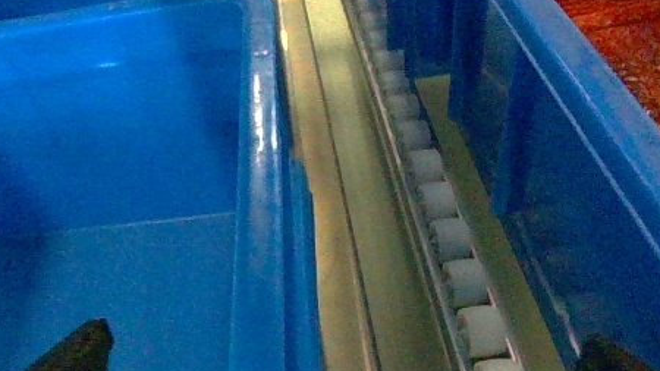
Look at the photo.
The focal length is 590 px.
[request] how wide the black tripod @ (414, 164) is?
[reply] This photo doesn't show any black tripod.
